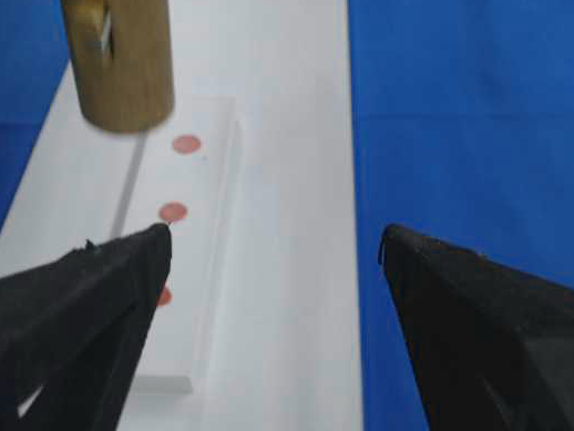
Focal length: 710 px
Operator: Give the depth of the spot at [295, 11] relative to the camera. Give it in centimeters. Digits only.
Robot: 60.8
Operator: What's the distance from my viewpoint to the spot at [290, 281] in centimeters? Digits only.
Robot: 41.6
Operator: Checking: how far is the spot at [191, 71] from the spot at [197, 327] in centimeters? Digits only.
Robot: 25.1
Operator: Say which is more distant from the camera: the spot at [441, 163] or the spot at [139, 420].
Robot: spot at [441, 163]
Operator: Is it more than 90 cm from the camera to the spot at [197, 327]?
Robot: no
Operator: What's the camera depth reading for the spot at [191, 71] in centimeters? Digits only.
Robot: 55.8
